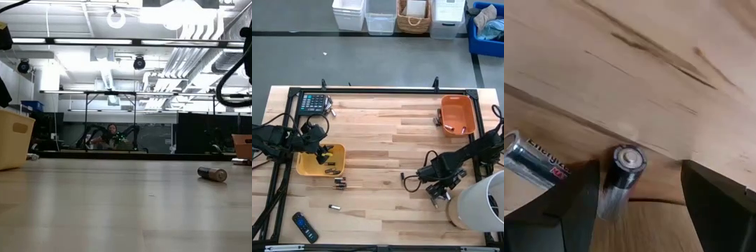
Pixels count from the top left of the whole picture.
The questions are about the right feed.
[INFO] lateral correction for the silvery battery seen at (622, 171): Left
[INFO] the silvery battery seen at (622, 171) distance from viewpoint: 3.8 inches
